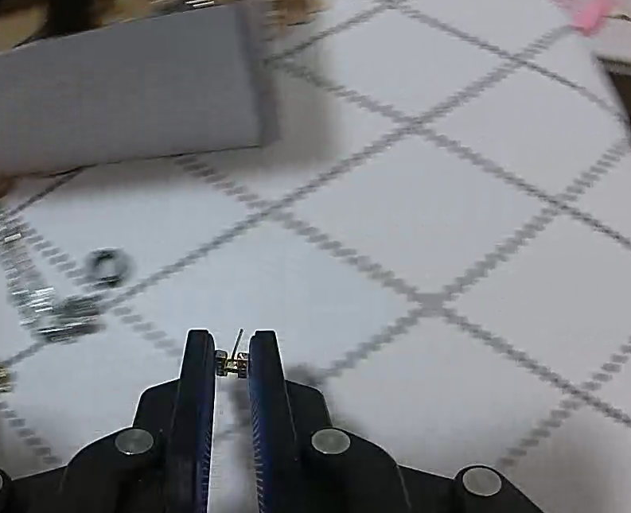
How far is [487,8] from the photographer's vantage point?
0.197 m

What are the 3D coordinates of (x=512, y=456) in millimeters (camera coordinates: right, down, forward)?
(63, 63, 137)

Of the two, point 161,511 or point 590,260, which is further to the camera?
point 590,260

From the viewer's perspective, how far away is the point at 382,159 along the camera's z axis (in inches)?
6.74

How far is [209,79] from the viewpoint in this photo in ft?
0.444

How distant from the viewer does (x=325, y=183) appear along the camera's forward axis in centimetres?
16.9

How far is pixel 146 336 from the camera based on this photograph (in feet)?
0.496

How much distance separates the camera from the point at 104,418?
142 millimetres

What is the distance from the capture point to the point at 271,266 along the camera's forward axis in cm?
15.9

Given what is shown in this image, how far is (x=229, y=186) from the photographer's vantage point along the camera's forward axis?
0.554 feet

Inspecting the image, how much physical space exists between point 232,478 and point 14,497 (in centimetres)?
8.7

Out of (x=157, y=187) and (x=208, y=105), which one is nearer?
(x=208, y=105)

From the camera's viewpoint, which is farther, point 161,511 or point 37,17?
point 37,17

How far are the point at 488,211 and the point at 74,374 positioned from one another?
15.1cm

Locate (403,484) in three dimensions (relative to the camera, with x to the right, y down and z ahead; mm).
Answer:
(14, 34, 67)

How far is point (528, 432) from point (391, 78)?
5.43 inches

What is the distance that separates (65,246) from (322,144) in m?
0.101

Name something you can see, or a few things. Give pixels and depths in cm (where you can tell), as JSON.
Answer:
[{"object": "small gold earring", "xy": [234, 362], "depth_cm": 14.6}, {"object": "white box", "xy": [67, 102], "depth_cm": 13.5}, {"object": "table", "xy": [432, 189], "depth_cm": 16.7}, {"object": "silver chain", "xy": [43, 293]}, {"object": "dark ring", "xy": [111, 266]}]
